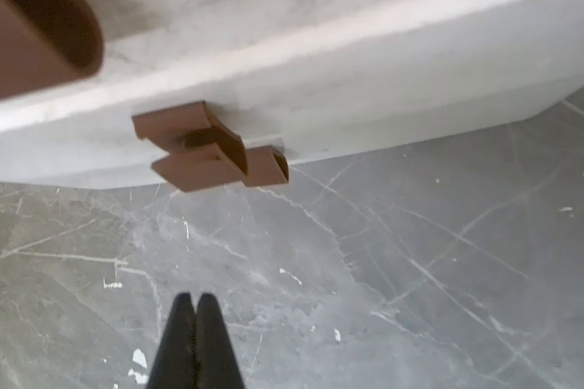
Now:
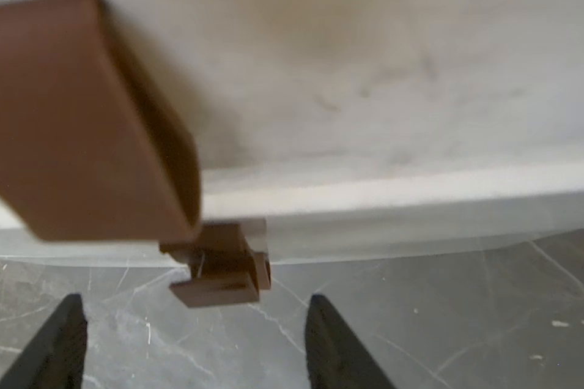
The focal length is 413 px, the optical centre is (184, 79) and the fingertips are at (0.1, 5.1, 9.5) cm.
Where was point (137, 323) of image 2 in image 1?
[175, 222]
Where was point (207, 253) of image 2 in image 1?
[185, 138]
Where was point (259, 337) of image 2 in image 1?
[286, 222]
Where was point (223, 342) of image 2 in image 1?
[253, 229]
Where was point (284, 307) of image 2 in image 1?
[307, 193]
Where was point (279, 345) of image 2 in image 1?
[305, 226]
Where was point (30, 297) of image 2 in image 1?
[83, 212]
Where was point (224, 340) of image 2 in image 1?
[254, 228]
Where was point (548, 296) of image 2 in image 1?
[580, 150]
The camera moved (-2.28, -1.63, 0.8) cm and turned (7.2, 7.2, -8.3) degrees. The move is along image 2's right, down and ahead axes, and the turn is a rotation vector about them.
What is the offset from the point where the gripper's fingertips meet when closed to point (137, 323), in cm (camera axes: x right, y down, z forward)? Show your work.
In image 1: (175, 222)
Lens distortion: small, but non-square pixels can throw off triangulation
Depth by eye ≈ 21.7 cm
Right of the camera ≈ -2.5 cm
Down from the camera ≈ 12.0 cm
From the fingertips = (right, down, depth) - fingertips = (-2.5, 12.0, 21.7) - (0.1, 5.1, 9.5) = (-2.6, 6.9, 12.2) cm
If I closed now, would that point be between the fingertips? no
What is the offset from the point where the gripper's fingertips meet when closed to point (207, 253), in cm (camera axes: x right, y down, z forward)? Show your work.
In image 1: (185, 138)
Lens distortion: small
Without the rotation = (185, 138) rotated by (-7.2, -7.2, 8.3) degrees = (120, 189)
Disparity in x = 120 - 207 = -87 px
Pixels from centre = 120 - 184 = -64 px
Depth = (focal length × move right - pixels from centre × move ahead) / disparity = (413 × (-2.28) - (-64) × 0.8) / (-87) = (-941.64 - (-51.2)) / (-87) = -890.44 / (-87) = 10.2 cm
Right of the camera ≈ 0.6 cm
Down from the camera ≈ 4.0 cm
From the fingertips = (right, down, depth) - fingertips = (0.6, 4.0, 10.2) - (0.1, 5.1, 9.5) = (0.5, -1.1, 0.7) cm
If I closed now, would that point be between the fingertips? maybe
